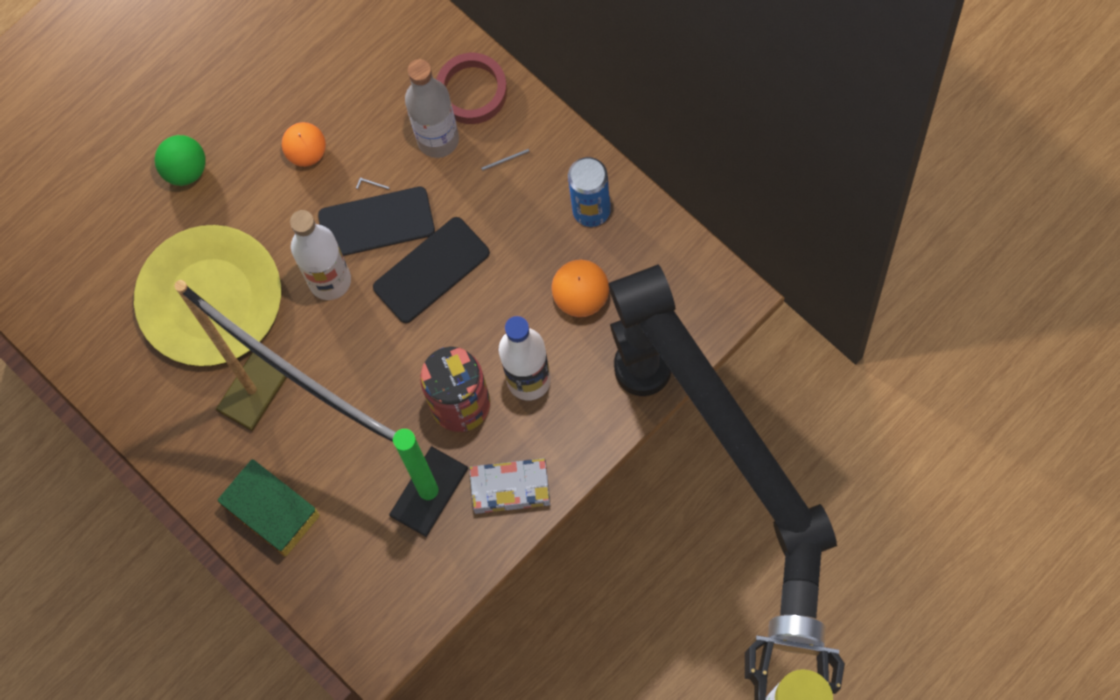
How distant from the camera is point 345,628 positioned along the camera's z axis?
282.7 cm

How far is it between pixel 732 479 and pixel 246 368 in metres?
1.113

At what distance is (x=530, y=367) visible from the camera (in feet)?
9.091

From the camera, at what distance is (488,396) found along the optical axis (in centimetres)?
287.6

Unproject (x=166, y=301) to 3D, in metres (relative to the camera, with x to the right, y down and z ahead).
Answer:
(-0.545, -0.067, 2.970)

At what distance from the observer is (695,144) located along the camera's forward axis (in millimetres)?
3544

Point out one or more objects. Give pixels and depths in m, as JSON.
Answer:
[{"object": "phone", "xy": [379, 220], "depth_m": 2.985}]

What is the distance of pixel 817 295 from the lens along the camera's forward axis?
3.651 meters

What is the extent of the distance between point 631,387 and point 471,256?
297 millimetres

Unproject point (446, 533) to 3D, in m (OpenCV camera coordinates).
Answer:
(-0.151, 0.244, 2.858)

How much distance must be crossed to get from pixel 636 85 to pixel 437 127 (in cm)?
70.3

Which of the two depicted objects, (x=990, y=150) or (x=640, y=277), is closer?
(x=640, y=277)

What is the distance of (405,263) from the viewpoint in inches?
116.72

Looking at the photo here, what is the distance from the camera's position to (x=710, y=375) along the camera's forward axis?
262.5cm

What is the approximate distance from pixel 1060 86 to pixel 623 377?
4.723 ft

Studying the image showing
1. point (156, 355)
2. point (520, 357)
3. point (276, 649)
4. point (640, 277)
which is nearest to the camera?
point (640, 277)

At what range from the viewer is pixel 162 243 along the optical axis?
2977mm

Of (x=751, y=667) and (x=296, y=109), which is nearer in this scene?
(x=751, y=667)
